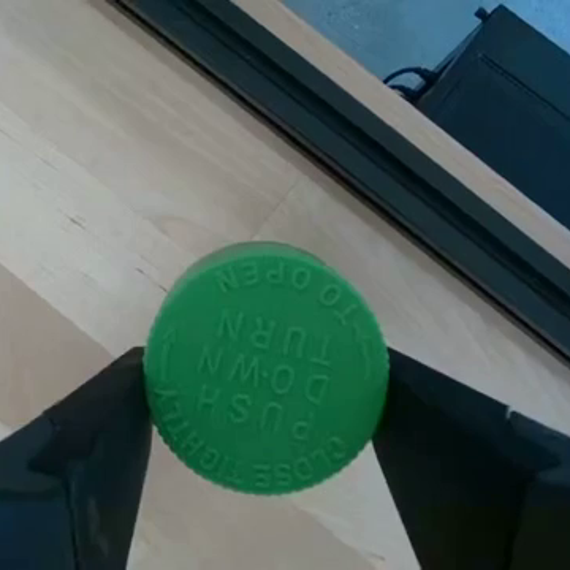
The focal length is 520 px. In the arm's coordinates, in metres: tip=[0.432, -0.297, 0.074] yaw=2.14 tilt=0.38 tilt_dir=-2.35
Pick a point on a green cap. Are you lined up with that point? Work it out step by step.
Green cap: pixel (167, 380)
Spot straight below the gripper: (262, 371)
Gap right in the image ≈ -0.017 m
Gap up in the image ≈ 0.001 m
Image right, in the arm's axes = (cos(yaw), sin(yaw)) = (cos(2.14), sin(2.14)) = (-0.539, 0.842)
Image up, in the arm's axes = (-sin(yaw), cos(yaw)) = (-0.842, -0.539)
Move = gap right × image right + gap up × image up = -0.017 × (-0.539, 0.842) + 0.001 × (-0.842, -0.539) = (0.008, -0.015) m
Target = tip + move = (0.432, -0.297) + (0.008, -0.015) = (0.440, -0.312) m
Distance to move = √(0.008² + (-0.015)²) = 0.017 m
Lined up (within 0.02 m)? 0.017 < 0.02, so yes
